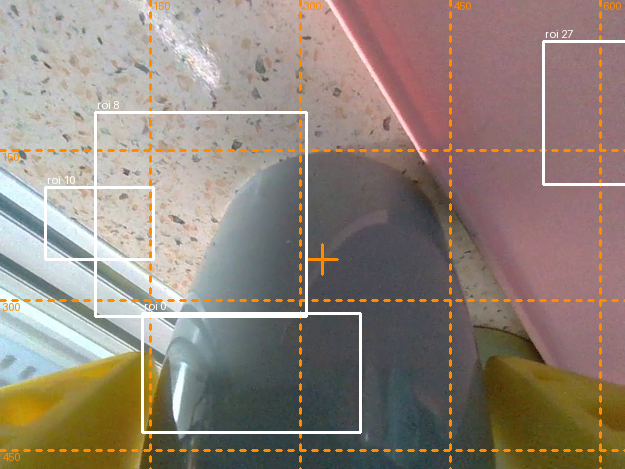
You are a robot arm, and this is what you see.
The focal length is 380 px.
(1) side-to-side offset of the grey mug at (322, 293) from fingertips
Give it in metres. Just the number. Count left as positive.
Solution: -0.001
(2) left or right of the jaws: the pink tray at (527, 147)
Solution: right
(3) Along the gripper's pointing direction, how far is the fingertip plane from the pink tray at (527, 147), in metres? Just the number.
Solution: 0.041
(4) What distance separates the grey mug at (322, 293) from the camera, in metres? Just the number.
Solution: 0.077
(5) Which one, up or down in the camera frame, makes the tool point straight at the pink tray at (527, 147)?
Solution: up
